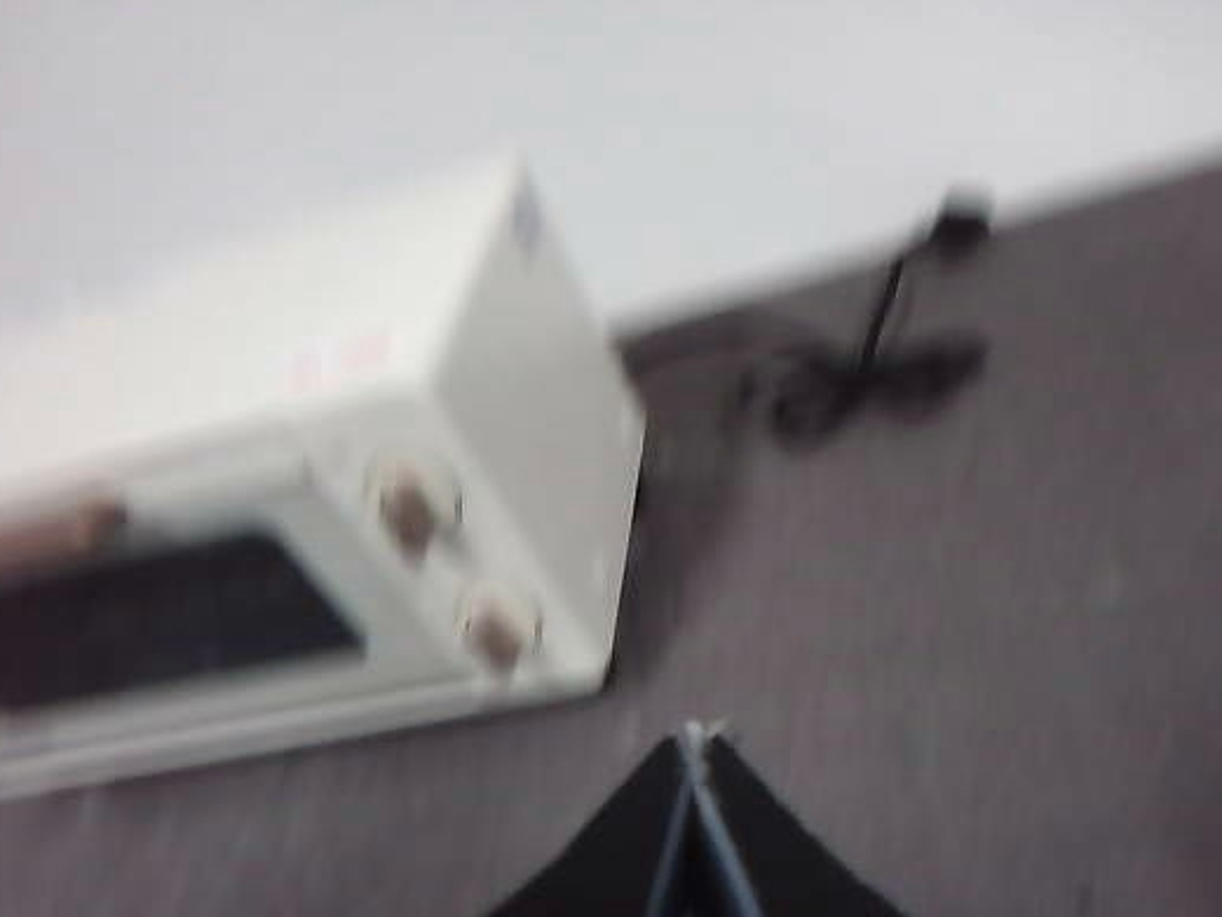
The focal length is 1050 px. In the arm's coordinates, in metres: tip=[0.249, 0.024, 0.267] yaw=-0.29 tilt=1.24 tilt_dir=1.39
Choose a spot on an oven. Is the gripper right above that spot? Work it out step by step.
Oven: at (280, 535)
Spot straight below the gripper: below the image
Offset right in the image ≈ -0.208 m
Offset up in the image ≈ 0.243 m
Image right, in the arm's axes = (cos(yaw), sin(yaw)) = (cos(-0.29), sin(-0.29)) = (0.958, -0.286)
Image up, in the arm's axes = (-sin(yaw), cos(yaw)) = (0.286, 0.958)
Move = offset right × image right + offset up × image up = -0.208 × (0.958, -0.286) + 0.243 × (0.286, 0.958) = (-0.130, 0.292) m
Target = tip + move = (0.249, 0.024) + (-0.130, 0.292) = (0.119, 0.316) m
Distance to move = √((-0.130)² + 0.292²) = 0.320 m
Lined up (within 0.02 m)? 0.320 ≥ 0.02, so no
